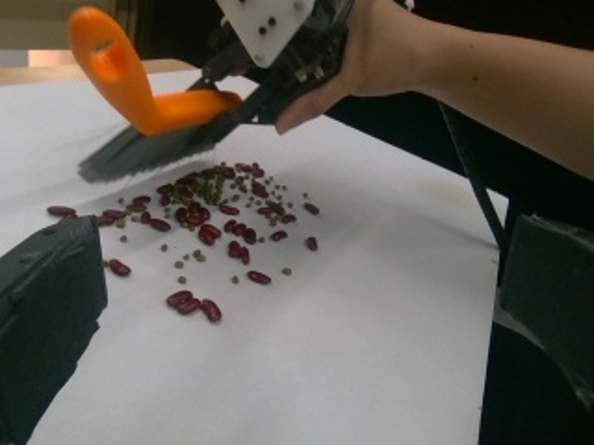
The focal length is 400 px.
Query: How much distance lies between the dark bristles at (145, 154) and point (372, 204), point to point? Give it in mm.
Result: A straight line from the dark bristles at (145, 154) to point (372, 204) would be 236 mm long.
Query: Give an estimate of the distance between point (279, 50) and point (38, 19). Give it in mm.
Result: A straight line from point (279, 50) to point (38, 19) would be 1644 mm long.
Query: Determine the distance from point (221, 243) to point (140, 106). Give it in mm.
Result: The direct distance between point (221, 243) and point (140, 106) works out to 113 mm.
